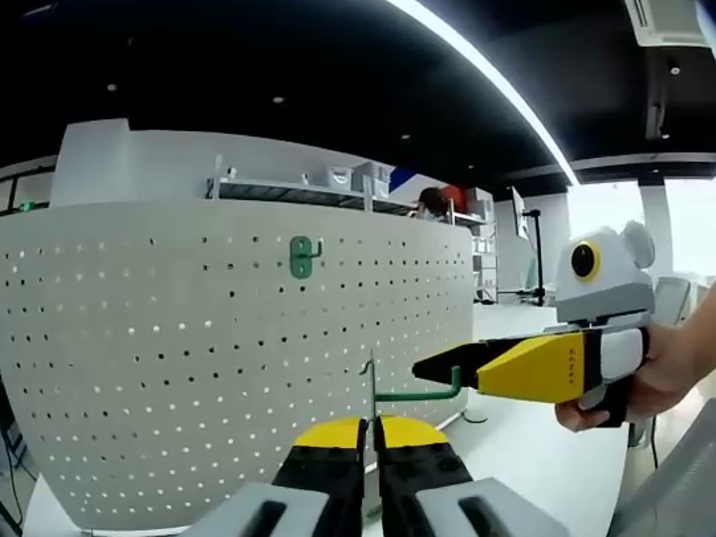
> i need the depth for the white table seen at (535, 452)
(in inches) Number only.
12.2
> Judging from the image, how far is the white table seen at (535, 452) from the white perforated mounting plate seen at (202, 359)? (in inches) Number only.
19.2
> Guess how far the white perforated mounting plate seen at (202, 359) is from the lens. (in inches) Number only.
8.9
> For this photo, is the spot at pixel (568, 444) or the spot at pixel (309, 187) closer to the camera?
spot at pixel (568, 444)
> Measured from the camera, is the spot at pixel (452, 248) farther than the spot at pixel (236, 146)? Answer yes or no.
No
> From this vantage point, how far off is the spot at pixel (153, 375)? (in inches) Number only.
7.6
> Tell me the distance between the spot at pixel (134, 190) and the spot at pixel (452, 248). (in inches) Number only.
107.9
